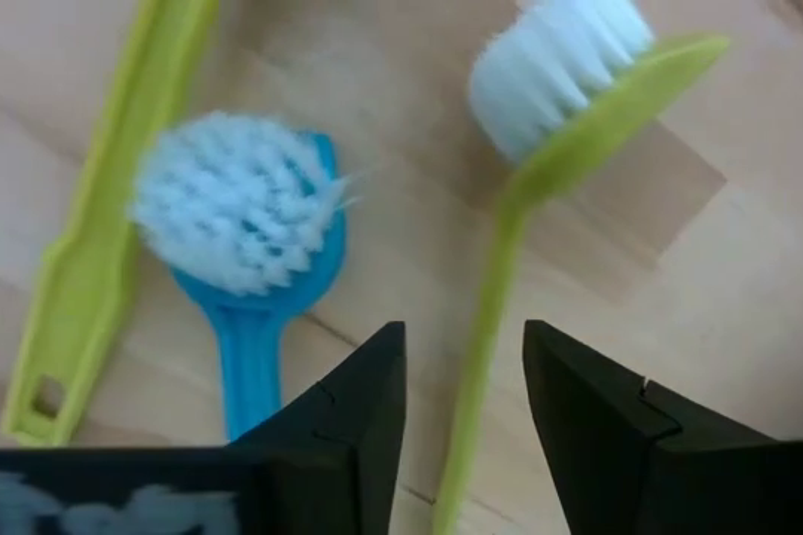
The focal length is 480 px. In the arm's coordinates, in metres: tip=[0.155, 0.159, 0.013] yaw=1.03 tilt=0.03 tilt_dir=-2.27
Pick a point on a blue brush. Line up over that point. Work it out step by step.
Blue brush: at (240, 214)
Where the gripper would land: (472, 303)
Offset right in the picture ≈ -0.046 m
Offset up in the picture ≈ 0.033 m
Picture right, in the arm's axes = (cos(yaw), sin(yaw)) = (cos(1.03), sin(1.03)) = (0.515, 0.857)
Picture up, in the arm's axes = (-sin(yaw), cos(yaw)) = (-0.857, 0.515)
Move = offset right * picture right + offset up * picture up = -0.046 * (0.515, 0.857) + 0.033 * (-0.857, 0.515) = (-0.052, -0.022) m
New position = tip + move = (0.155, 0.159) + (-0.052, -0.022) = (0.103, 0.137) m
Length of the move = sqrt((-0.052)^2 + (-0.022)^2) = 0.056 m
Lined up before moving (within 0.02 m)? 0.056 >= 0.02, so no
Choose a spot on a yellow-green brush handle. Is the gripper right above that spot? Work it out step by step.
Yellow-green brush handle: at (86, 275)
Where the gripper would land: (472, 303)
Offset right in the picture ≈ -0.095 m
Offset up in the picture ≈ 0.012 m
Picture right, in the arm's axes = (cos(yaw), sin(yaw)) = (cos(1.03), sin(1.03)) = (0.515, 0.857)
Picture up, in the arm's axes = (-sin(yaw), cos(yaw)) = (-0.857, 0.515)
Move = offset right * picture right + offset up * picture up = -0.095 * (0.515, 0.857) + 0.012 * (-0.857, 0.515) = (-0.059, -0.075) m
New position = tip + move = (0.155, 0.159) + (-0.059, -0.075) = (0.096, 0.084) m
Length of the move = sqrt((-0.059)^2 + (-0.075)^2) = 0.095 m
Lined up (within 0.02 m)? 0.095 >= 0.02, so no
